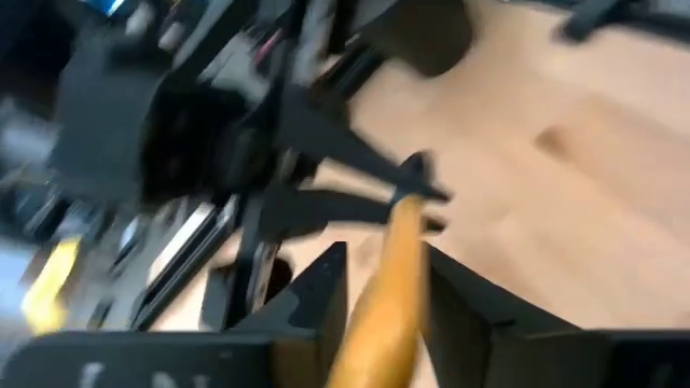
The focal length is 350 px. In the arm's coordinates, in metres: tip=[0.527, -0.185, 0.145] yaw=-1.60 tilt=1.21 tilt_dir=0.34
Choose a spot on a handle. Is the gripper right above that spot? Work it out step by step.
Handle: pixel (394, 291)
Spot straight below the gripper: (541, 354)
Offset right in the image: about 0.014 m (as if seen from straight overhead; perspective puts the point's pixel left of the landing spot)
Offset up in the image: about -0.021 m (as if seen from straight overhead; perspective puts the point's pixel above the landing spot)
Image right, in the arm's axes = (cos(yaw), sin(yaw)) = (cos(-1.60), sin(-1.60)) = (-0.029, -1.000)
Image up, in the arm's axes = (-sin(yaw), cos(yaw)) = (1.000, -0.029)
Move = offset right * image right + offset up * image up = 0.014 * (-0.029, -1.000) + (-0.021) * (1.000, -0.029) = (-0.021, -0.013) m
New position = tip + move = (0.527, -0.185) + (-0.021, -0.013) = (0.506, -0.198) m
Distance to move = sqrt((-0.021)^2 + (-0.013)^2) = 0.025 m
Lined up (within 0.02 m)? 0.025 >= 0.02, so no
